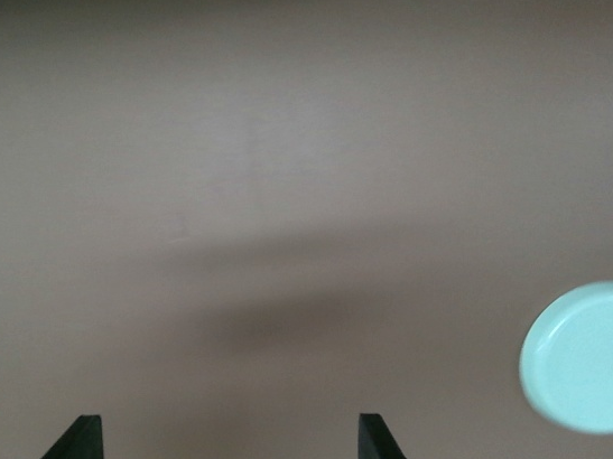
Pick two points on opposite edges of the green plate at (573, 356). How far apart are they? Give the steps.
Real span ≈ 16.3 cm
Opposite edges: (565, 292), (565, 427)
Span in pixels = 427 − 292 = 135 px
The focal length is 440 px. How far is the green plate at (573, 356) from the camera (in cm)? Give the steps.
Depth = focal length × real span / span in pixels = 440 × 16.3 / 135 = 53.1 cm
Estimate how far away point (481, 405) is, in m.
0.513
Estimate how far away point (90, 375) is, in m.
0.517
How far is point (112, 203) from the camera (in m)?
0.483
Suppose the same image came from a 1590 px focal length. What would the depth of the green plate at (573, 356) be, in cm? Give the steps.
Depth = focal length × real span / span in pixels = 1590 × 16.3 / 135 = 192.0 cm
